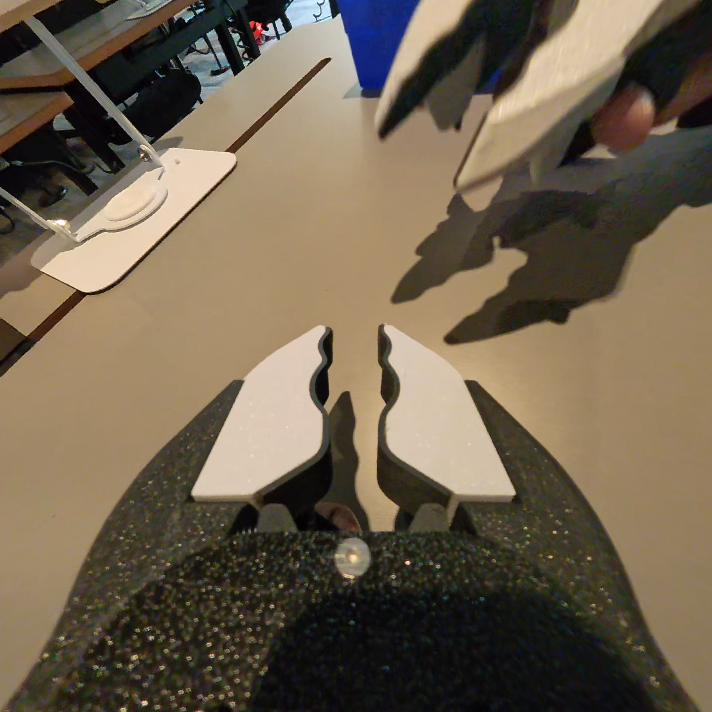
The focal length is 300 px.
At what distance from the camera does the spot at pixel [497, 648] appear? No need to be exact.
It's about 0.04 m away.
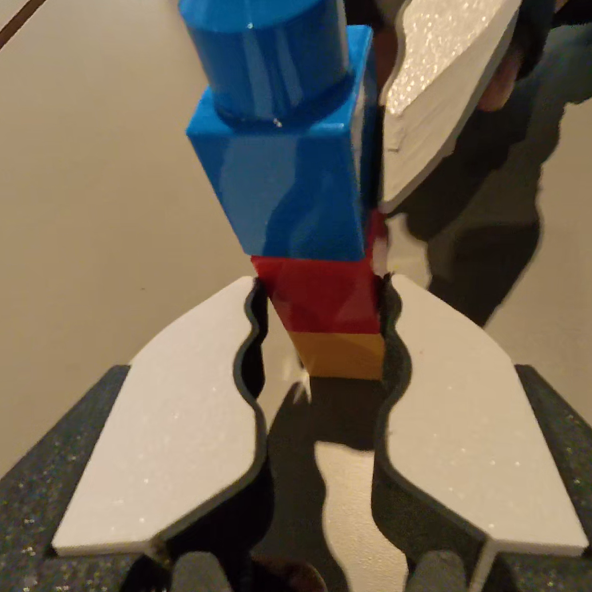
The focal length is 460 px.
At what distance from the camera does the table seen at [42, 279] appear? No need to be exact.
It's about 0.25 m away.
